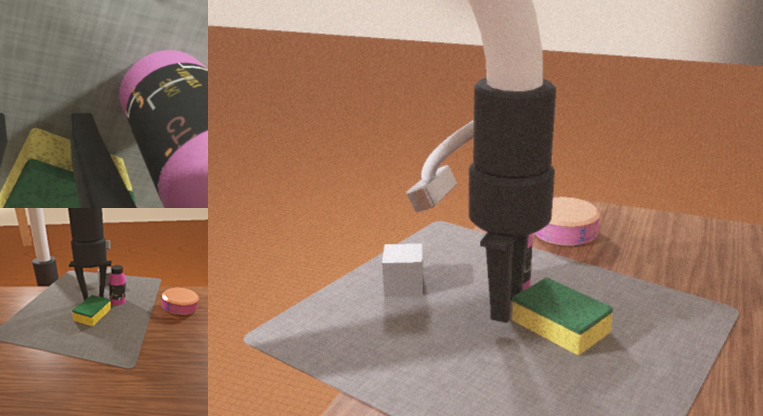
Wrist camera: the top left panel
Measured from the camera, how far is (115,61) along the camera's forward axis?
0.417ft

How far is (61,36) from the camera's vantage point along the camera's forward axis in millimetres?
116

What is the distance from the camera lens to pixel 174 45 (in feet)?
0.420

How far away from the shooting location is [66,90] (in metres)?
0.131

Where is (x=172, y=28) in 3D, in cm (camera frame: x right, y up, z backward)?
(3.0, 3.4, -12.3)

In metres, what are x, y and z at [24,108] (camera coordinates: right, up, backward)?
(-0.040, -0.002, -0.132)

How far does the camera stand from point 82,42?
0.120 meters

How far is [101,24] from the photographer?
0.383 feet

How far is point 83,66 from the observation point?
0.126 metres

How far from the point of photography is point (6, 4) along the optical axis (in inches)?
4.13

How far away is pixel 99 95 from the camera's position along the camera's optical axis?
0.136 meters

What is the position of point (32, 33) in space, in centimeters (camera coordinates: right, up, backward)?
(-3.2, 3.1, -11.3)
